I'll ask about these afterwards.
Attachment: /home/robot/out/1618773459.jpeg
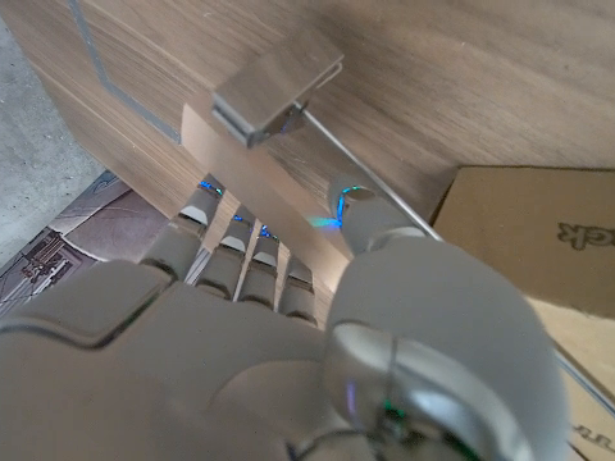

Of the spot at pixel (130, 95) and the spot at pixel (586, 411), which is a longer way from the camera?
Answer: The spot at pixel (130, 95)
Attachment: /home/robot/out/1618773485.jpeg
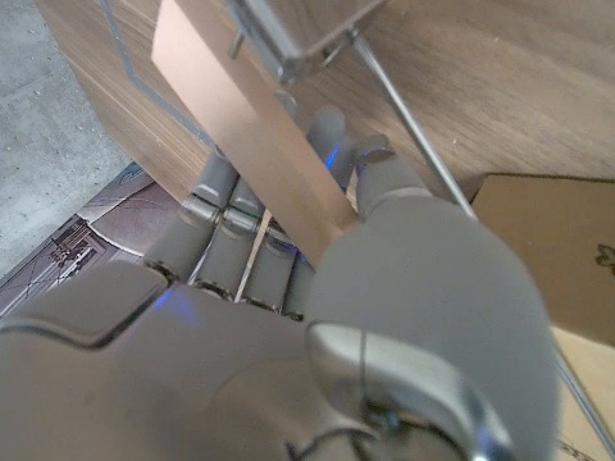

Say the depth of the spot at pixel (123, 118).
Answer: 429mm
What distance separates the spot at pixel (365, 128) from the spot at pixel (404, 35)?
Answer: 49mm
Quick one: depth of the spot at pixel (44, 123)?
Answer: 455mm
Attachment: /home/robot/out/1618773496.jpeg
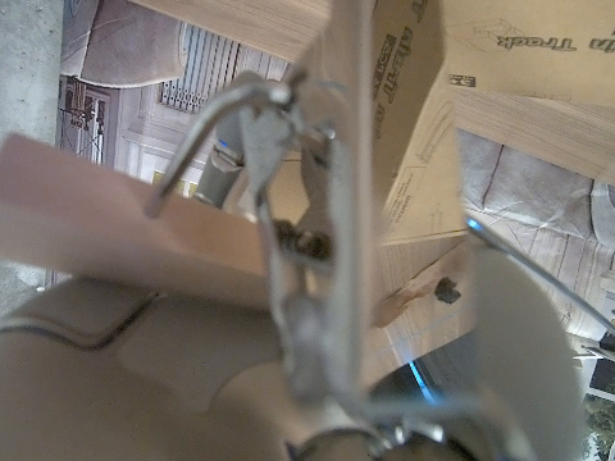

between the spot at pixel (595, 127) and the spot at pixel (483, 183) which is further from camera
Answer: The spot at pixel (483, 183)
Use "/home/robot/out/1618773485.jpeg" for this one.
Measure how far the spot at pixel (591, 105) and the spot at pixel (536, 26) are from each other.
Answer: 32mm
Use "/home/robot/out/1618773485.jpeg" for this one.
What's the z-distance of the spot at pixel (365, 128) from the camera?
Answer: 175mm
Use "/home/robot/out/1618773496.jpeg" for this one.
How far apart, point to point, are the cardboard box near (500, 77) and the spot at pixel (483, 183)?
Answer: 386mm
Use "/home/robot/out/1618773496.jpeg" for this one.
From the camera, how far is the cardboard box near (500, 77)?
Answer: 211mm
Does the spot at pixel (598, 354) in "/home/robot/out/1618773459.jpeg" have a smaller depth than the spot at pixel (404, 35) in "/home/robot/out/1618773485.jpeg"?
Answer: Yes
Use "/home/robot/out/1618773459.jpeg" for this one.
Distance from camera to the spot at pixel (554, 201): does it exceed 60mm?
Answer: Yes
